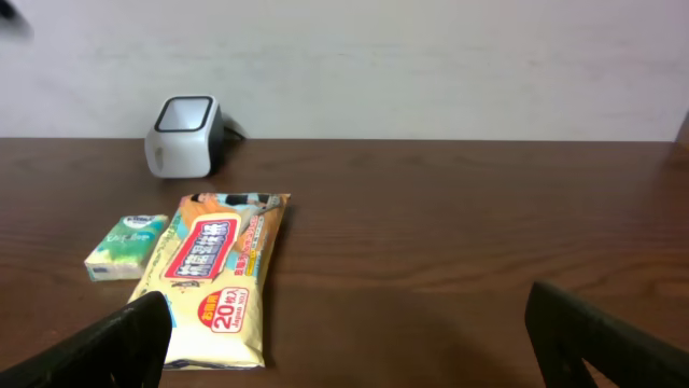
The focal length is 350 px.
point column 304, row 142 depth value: 23.5 inches.
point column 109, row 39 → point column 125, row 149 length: 6.8 inches.
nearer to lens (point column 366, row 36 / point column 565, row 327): Point column 565, row 327.
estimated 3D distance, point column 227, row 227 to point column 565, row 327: 11.8 inches.
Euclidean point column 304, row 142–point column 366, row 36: 7.7 inches.
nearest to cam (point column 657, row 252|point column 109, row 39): Point column 657, row 252.
